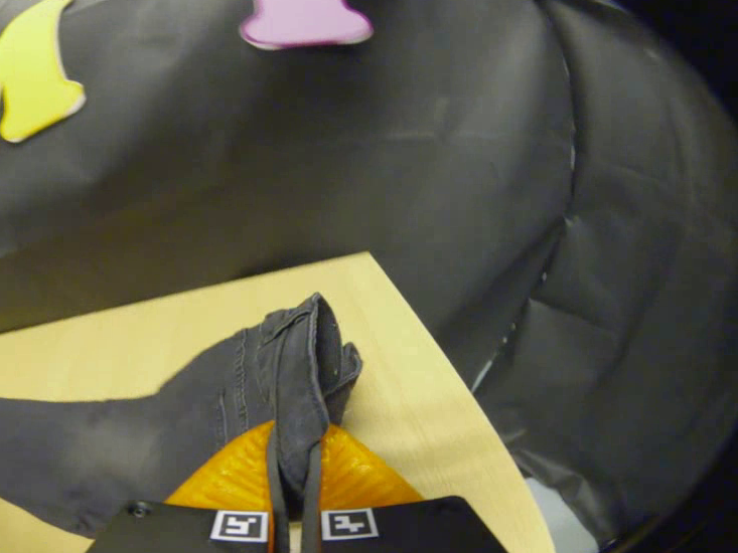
What depth would a depth sensor at the camera report for the spot at pixel (370, 148) in inches?
Answer: 16.3 inches
checking depth order, the jeans seen at (118, 433) or the spot at pixel (104, 259) nearer the camera?
Answer: the jeans seen at (118, 433)
Can you tell how far the spot at pixel (118, 382) is from the camera in inches?
Answer: 11.0 inches
Checking: how far is the jeans seen at (118, 433) from the spot at pixel (508, 270) in inches?
Answer: 25.2 inches
Out of the small black-and-white square marker seen at (239, 525) and the spot at pixel (478, 73), which is closer in?
Answer: the small black-and-white square marker seen at (239, 525)
How far away from the viewer does the spot at pixel (515, 349) sit in inches?
Answer: 28.1 inches
